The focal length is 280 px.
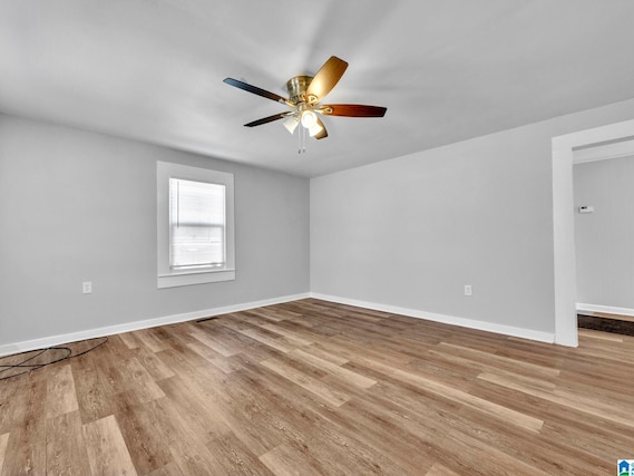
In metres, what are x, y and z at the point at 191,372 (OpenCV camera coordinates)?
(-1.07, 1.14, 2.32)

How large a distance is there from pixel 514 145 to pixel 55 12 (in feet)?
13.8

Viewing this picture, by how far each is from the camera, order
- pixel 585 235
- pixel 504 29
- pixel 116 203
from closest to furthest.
1. pixel 504 29
2. pixel 116 203
3. pixel 585 235

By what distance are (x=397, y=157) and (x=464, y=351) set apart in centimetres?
285

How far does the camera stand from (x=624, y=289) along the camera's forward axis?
4387 mm

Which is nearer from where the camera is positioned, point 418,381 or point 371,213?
point 418,381

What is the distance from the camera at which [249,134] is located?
329 centimetres

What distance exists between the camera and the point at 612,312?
176 inches

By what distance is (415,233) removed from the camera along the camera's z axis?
13.9ft

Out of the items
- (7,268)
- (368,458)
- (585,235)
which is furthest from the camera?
(585,235)

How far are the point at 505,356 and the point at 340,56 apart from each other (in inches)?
117

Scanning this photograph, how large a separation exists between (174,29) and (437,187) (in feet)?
11.5

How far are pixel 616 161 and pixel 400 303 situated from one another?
3.83 m

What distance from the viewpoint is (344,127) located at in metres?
3.20

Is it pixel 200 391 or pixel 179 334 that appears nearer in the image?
pixel 200 391

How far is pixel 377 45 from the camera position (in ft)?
6.01

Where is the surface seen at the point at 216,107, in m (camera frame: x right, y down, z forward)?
(-0.96, -1.24, 2.62)

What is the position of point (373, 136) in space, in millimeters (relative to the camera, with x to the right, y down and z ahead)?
(691, -1257, 3508)

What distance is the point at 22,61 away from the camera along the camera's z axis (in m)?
1.88

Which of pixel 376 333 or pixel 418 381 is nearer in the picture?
pixel 418 381

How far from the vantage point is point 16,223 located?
2698 millimetres

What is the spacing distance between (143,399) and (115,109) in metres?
2.60

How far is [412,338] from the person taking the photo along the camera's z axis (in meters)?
3.24
